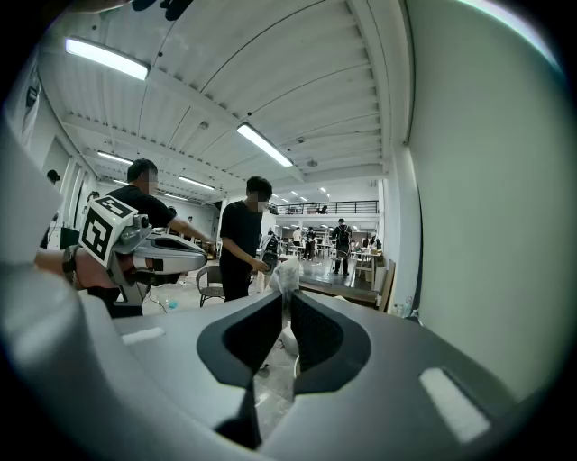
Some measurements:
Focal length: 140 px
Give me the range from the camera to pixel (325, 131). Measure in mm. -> 1851 mm
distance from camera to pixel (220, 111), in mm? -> 1439 mm
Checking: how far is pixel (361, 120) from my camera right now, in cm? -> 150.7 cm
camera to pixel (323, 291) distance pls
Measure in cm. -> 260.8 cm
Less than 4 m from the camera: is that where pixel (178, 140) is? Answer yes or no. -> yes
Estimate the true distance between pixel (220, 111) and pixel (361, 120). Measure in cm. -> 197.8 cm
